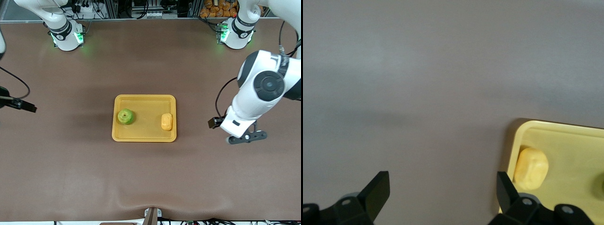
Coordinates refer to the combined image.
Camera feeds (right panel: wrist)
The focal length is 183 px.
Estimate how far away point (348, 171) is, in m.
0.440
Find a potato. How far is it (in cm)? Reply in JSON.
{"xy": [530, 167], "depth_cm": 38.0}
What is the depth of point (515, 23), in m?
0.359
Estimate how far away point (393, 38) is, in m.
0.375
